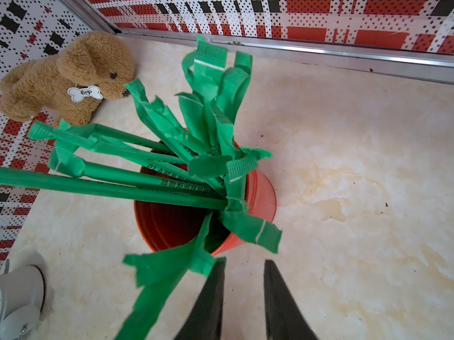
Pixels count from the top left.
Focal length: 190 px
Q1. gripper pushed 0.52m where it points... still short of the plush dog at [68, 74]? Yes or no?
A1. No.

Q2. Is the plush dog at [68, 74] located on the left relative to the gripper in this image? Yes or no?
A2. Yes.

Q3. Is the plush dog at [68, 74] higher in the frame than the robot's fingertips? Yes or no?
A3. Yes.

